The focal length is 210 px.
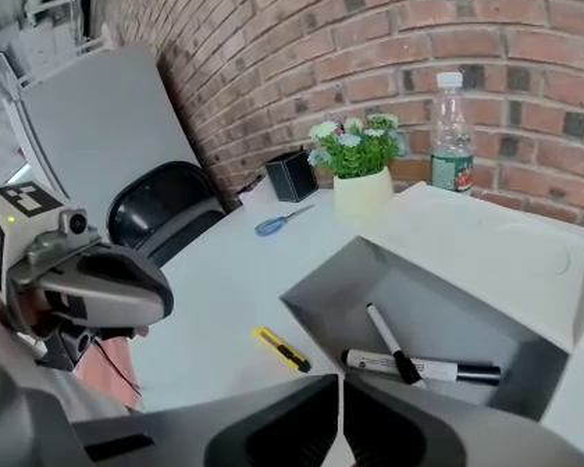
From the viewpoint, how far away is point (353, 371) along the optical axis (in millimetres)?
163

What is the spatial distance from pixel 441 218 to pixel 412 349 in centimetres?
14.8

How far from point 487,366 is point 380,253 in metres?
0.175

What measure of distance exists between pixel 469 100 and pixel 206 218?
3.088 ft

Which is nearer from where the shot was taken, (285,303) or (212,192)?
(285,303)

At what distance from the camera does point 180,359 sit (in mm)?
278

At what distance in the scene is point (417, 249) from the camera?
0.581ft

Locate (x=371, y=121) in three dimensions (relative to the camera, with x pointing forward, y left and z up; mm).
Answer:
(388, -148, 230)

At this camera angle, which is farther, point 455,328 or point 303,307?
point 303,307

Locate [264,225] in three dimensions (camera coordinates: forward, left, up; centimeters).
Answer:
(51.4, 6.4, 1.9)

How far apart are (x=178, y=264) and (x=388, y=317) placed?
1.819 ft

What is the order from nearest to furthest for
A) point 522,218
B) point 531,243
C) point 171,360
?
point 531,243 → point 522,218 → point 171,360

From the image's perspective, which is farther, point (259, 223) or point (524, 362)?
point (259, 223)

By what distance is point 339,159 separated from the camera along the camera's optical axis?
38.3cm

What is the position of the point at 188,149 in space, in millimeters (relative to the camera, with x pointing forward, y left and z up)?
(868, 435, 353)

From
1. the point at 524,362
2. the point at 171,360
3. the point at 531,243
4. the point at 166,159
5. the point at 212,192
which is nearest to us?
the point at 524,362

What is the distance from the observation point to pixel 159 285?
15.0 cm

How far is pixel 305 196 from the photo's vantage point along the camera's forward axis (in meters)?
0.593

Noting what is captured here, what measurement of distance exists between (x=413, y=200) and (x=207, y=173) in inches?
41.70

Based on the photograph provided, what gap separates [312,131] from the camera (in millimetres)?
408

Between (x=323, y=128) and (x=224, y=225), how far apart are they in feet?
1.408

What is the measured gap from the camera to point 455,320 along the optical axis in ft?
0.510

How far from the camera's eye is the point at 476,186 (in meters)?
0.315
